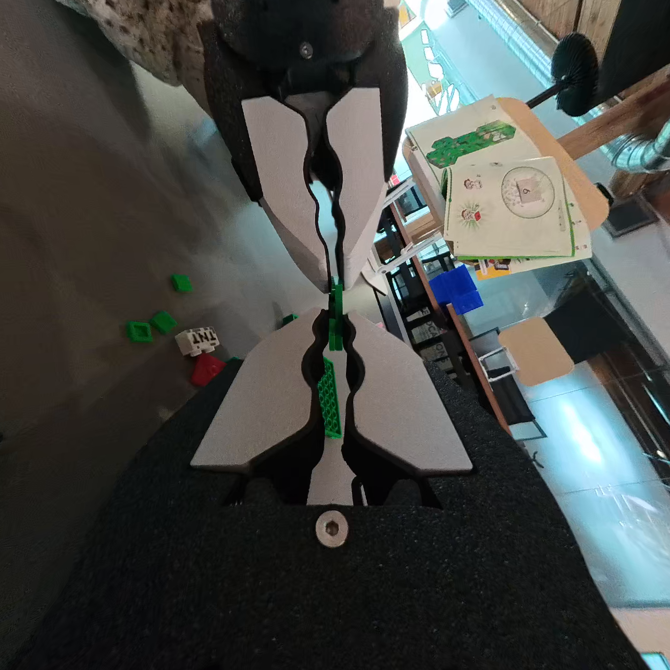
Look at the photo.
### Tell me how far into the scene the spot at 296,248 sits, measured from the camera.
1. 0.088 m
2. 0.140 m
2

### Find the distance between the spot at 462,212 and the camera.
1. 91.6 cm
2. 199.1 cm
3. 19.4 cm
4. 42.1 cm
4

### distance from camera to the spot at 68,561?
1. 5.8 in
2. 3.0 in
2

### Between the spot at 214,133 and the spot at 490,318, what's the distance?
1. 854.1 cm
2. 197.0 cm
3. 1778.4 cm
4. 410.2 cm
4

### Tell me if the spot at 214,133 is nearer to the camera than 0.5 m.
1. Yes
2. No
1

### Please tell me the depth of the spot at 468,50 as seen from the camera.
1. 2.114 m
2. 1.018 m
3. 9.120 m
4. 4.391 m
4

